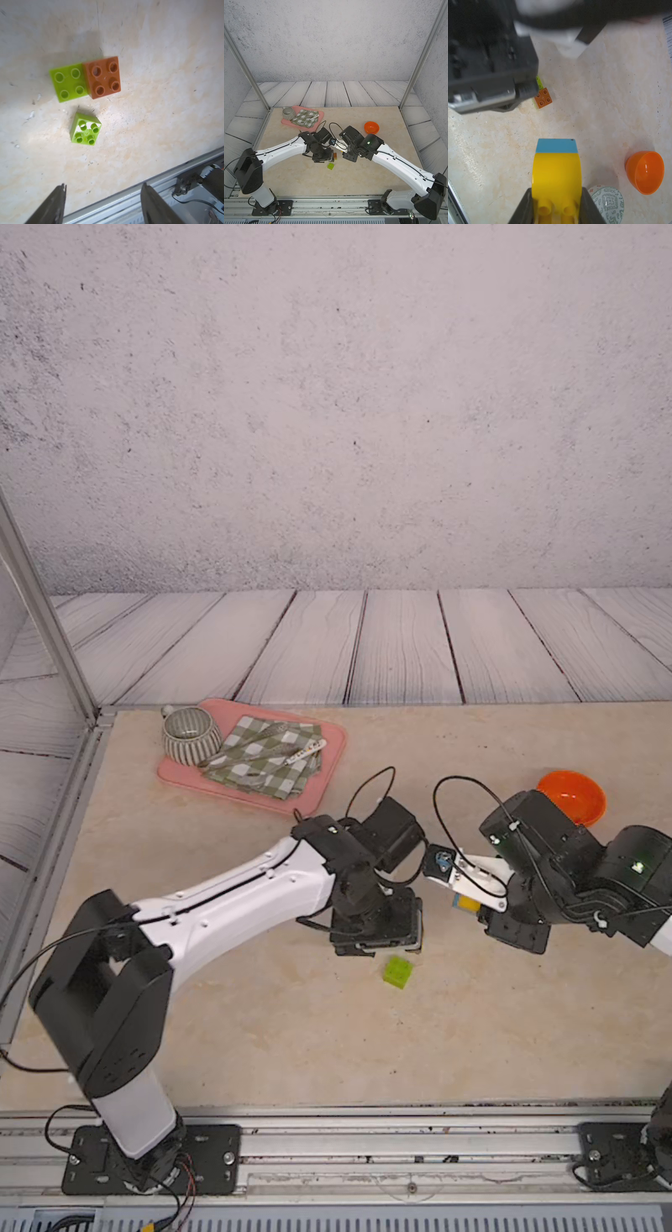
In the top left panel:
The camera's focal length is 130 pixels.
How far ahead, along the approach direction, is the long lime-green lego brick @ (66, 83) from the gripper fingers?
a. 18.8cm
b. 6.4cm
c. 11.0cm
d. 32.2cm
b
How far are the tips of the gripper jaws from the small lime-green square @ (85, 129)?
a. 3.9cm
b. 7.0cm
b
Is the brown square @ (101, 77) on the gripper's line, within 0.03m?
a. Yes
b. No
b
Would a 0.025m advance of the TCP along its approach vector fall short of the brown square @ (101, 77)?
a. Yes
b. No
a
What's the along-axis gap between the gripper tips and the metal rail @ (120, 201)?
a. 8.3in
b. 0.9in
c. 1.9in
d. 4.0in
d
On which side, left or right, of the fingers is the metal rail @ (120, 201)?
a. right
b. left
a
